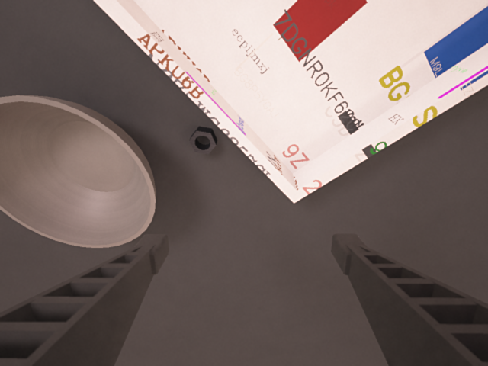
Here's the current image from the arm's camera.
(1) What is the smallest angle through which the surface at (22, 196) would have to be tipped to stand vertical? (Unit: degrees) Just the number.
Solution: 25
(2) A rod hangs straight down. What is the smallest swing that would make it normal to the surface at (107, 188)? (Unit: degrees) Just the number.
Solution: 4
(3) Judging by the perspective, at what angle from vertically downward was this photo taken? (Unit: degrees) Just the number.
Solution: 35
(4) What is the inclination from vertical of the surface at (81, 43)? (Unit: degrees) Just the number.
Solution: 90
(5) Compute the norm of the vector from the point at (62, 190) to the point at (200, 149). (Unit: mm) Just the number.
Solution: 116
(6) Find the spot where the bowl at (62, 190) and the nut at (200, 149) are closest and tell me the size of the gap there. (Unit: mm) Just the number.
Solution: 30
